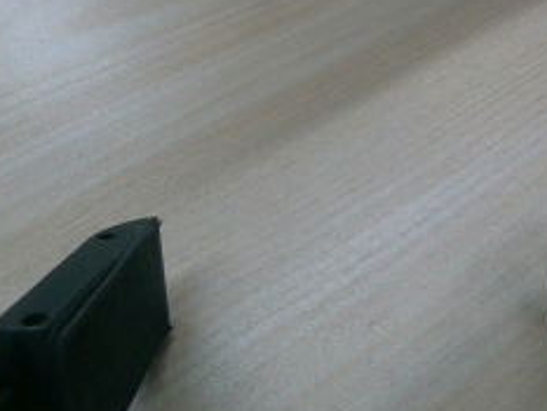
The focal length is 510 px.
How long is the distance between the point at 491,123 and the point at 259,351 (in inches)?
3.28

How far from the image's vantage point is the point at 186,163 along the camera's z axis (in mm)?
131

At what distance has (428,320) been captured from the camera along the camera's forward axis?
107 millimetres

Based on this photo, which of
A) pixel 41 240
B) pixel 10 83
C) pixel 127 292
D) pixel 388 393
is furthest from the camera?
pixel 10 83

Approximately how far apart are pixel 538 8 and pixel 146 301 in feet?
0.466

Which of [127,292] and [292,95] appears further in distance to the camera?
[292,95]

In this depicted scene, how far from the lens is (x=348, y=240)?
11.8cm

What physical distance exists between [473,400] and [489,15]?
112 mm

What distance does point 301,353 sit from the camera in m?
0.106

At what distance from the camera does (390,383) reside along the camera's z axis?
0.102 m

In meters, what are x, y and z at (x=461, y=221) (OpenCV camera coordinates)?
(0.045, 0.004, 0.118)

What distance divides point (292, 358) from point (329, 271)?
2.1cm

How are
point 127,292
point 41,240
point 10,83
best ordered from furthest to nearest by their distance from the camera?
point 10,83, point 41,240, point 127,292

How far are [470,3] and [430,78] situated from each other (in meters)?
0.034

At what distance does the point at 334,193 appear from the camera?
4.87 inches

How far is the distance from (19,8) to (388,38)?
11.0 cm

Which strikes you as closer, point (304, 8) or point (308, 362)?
point (308, 362)

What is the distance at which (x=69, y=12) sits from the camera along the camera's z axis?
15.9 cm

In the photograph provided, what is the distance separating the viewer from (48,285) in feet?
0.232

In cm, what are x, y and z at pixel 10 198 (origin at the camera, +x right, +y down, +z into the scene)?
(-6.3, -0.2, 12.9)

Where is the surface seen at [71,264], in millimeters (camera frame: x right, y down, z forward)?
(-29, 9, 76)

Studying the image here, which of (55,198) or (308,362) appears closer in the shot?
(308,362)

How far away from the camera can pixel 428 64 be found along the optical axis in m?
0.141
